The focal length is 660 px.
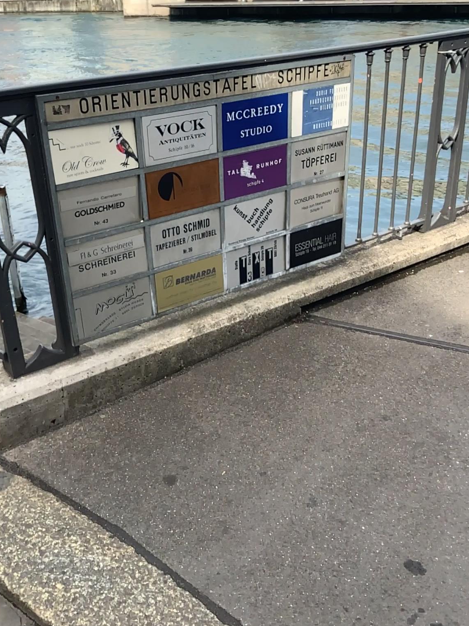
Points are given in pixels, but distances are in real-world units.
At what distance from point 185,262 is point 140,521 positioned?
1.04 meters

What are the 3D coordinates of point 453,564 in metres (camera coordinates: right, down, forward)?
(0.59, 0.67, 1.83)

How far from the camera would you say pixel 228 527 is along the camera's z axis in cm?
198

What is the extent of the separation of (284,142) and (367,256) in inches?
33.6

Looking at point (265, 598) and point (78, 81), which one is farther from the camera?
point (78, 81)

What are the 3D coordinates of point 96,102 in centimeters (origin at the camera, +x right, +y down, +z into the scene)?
(-47, -71, 217)

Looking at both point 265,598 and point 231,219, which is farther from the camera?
point 231,219

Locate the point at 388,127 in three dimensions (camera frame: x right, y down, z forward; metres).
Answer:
(0.74, -0.89, 3.12)

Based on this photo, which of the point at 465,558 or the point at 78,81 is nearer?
the point at 465,558

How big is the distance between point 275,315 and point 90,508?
1238mm

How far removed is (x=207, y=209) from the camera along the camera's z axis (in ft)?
8.57

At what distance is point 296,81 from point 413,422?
1.40m

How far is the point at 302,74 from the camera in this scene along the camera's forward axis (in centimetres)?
265

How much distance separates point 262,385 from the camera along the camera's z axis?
2623 mm

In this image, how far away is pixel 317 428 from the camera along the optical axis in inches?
92.9

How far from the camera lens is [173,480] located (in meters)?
2.16

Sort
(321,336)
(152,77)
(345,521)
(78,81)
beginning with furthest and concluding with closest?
(321,336)
(152,77)
(78,81)
(345,521)

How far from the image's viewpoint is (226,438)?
2351mm

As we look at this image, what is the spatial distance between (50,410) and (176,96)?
1.24m

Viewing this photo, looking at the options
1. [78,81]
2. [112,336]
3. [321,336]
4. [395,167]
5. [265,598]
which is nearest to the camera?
[265,598]

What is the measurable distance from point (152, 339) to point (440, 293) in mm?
1443

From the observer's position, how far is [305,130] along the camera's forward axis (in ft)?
9.02

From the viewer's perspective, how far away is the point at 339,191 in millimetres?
3027
